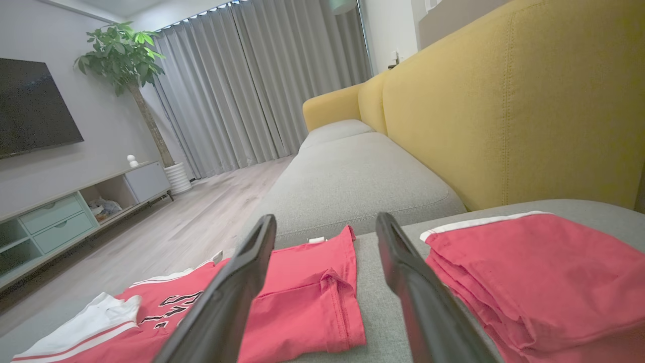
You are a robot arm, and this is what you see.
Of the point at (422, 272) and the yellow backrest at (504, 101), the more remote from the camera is the yellow backrest at (504, 101).
